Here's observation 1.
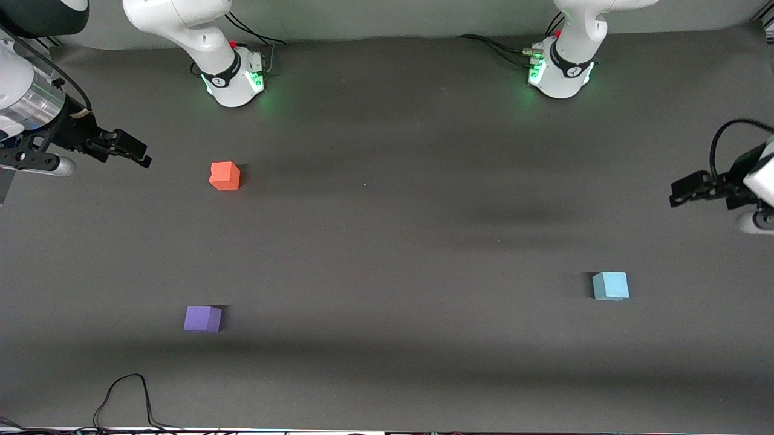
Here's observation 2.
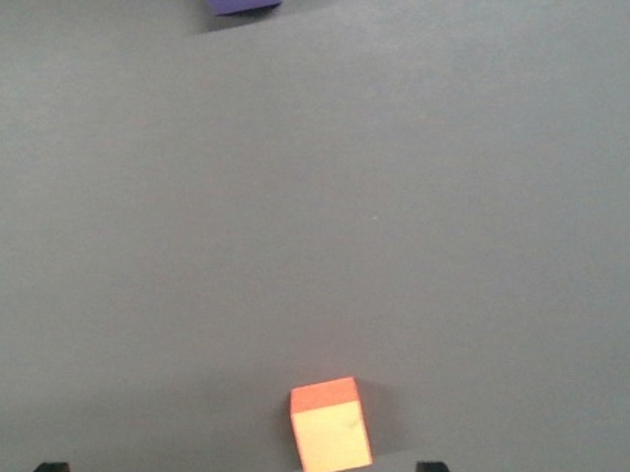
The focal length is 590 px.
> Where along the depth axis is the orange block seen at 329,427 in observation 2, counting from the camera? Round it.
About 51 cm.
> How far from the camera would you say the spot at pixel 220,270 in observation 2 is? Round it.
Depth: 55 cm.
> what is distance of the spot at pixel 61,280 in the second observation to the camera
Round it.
Around 55 cm.
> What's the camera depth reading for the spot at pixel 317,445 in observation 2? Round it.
Around 51 cm.
